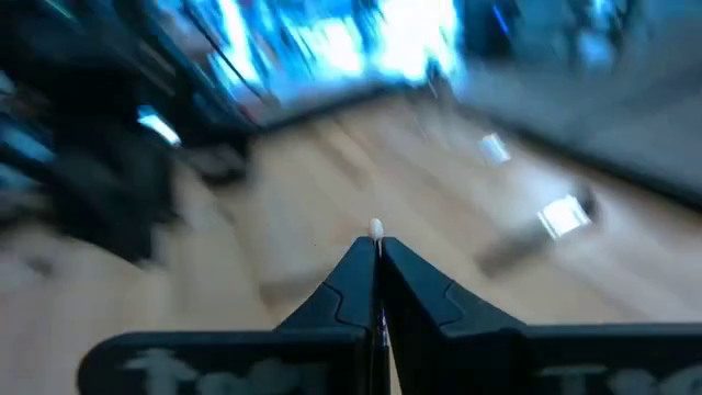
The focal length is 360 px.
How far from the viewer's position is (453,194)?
37.6 cm

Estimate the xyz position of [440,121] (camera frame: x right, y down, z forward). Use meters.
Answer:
(0.129, -0.103, 0.502)

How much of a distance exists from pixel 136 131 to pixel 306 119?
1.231 feet

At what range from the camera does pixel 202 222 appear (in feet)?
1.34

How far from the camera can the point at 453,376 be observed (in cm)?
5.5

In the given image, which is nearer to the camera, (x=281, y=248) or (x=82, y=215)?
(x=82, y=215)

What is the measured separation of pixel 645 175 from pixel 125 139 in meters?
0.43

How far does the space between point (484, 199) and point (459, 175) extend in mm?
51

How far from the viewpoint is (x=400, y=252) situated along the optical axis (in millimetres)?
93

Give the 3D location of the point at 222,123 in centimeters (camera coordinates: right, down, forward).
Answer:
(-8.8, -4.9, 24.6)

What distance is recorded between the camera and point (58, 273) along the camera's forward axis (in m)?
0.37

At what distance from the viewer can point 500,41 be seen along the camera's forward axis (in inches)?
116.62

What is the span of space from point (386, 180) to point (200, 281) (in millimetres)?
224

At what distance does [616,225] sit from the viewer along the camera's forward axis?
1.000ft

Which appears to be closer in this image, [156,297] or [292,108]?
[156,297]

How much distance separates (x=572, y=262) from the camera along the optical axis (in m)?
0.28

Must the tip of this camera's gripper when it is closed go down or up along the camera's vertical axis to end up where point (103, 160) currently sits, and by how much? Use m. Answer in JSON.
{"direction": "up", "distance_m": 0.037}

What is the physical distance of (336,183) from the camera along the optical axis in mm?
431

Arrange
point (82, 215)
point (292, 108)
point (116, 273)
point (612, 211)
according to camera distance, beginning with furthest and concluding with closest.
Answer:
point (292, 108) > point (116, 273) > point (612, 211) > point (82, 215)

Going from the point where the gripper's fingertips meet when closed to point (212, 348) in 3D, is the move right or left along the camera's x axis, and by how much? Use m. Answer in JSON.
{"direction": "left", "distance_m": 0.024}

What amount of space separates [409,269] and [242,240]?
314mm

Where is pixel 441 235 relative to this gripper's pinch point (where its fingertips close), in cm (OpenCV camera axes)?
(7.5, 1.9, 22.1)

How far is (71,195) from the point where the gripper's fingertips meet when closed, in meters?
0.17

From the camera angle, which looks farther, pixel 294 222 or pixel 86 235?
pixel 294 222

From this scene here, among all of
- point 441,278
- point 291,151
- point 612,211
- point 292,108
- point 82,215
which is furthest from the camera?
point 292,108

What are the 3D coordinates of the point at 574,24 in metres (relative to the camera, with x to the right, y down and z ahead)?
(1.738, -1.308, 2.723)

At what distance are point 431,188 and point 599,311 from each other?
19.0 cm
